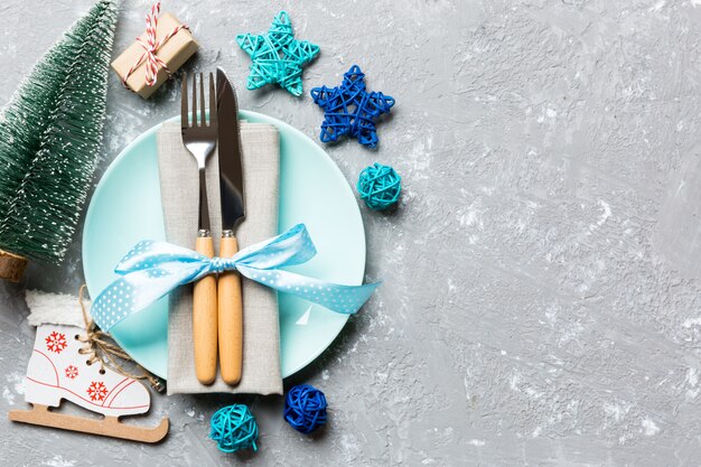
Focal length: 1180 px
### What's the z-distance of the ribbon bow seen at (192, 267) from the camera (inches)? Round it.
32 in.

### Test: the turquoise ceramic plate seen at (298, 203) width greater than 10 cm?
Yes.

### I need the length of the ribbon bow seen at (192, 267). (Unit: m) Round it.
0.19 m.

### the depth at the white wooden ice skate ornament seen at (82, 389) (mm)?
865 mm.

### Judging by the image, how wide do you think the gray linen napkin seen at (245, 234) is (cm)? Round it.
7 cm.

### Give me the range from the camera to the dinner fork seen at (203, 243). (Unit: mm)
824 mm.

